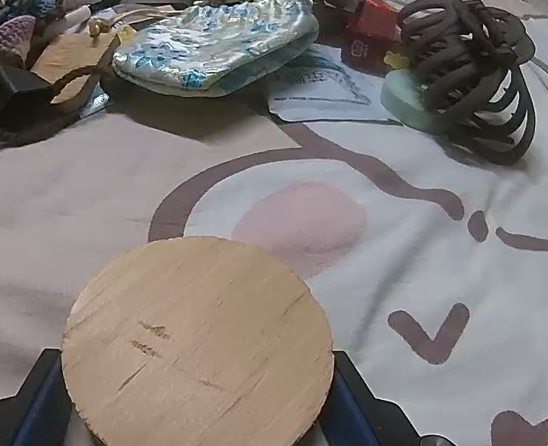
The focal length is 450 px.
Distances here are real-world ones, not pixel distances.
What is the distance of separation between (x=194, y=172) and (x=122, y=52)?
73mm

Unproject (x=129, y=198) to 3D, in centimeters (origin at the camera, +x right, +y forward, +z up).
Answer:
(-5.1, 15.1, 0.9)

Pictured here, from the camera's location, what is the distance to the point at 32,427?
0.072 meters

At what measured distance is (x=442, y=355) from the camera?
0.118 meters

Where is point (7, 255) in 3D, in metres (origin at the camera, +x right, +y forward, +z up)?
(-0.086, 0.126, -0.010)

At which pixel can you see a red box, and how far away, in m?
(369, 33), 0.235 m

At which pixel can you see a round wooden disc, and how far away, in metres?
(197, 361), 0.094 metres

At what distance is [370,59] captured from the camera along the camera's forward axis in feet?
0.796

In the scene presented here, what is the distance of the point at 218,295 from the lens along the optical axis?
107mm

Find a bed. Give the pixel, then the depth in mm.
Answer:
(409, 253), 145 mm

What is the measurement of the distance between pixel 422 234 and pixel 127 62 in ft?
0.459

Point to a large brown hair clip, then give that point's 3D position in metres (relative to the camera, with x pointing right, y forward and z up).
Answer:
(474, 80), at (0.091, 0.177, 0.063)

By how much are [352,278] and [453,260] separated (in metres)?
0.040

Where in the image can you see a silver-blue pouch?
(214,51)

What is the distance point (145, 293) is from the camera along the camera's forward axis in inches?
4.11

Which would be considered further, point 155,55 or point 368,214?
point 155,55

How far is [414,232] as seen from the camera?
153 millimetres

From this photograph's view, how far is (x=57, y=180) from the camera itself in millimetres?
155

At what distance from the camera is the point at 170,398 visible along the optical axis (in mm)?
88

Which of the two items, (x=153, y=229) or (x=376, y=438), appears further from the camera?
(x=153, y=229)

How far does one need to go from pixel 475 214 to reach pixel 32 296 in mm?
161

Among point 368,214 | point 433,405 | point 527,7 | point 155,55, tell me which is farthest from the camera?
point 527,7
